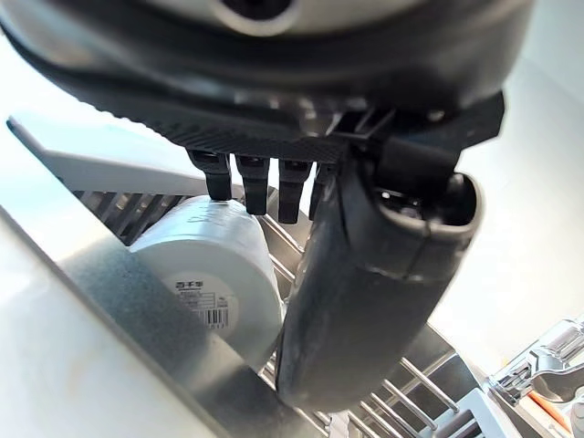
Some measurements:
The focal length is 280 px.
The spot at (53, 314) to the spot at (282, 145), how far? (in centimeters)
9.1 centimeters
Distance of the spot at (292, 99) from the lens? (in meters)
0.049 meters
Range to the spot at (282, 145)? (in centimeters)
7.3 centimeters
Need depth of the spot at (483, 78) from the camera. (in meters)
0.045 meters
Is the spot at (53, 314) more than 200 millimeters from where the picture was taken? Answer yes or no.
no
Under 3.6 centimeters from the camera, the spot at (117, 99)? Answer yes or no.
no
